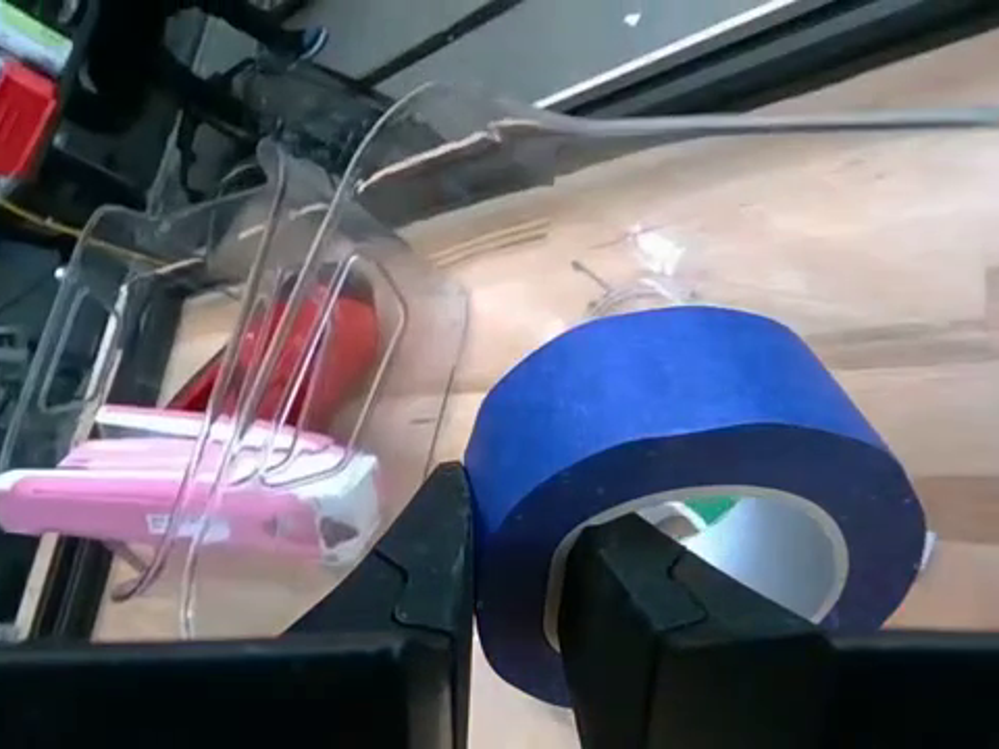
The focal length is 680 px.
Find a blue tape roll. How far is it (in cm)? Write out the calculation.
Position in the image: (677, 398)
Edges: (478, 536), (881, 439)
Span in the image = √((881 - 478)² + (536 - 439)²) = 415 px
Real span ≈ 4.9 cm
Distance from the camera = focal length × real span / span in the image = 680 × 4.9 / 415 = 8.0 cm
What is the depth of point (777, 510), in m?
0.095
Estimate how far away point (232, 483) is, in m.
0.271
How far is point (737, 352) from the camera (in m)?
0.085
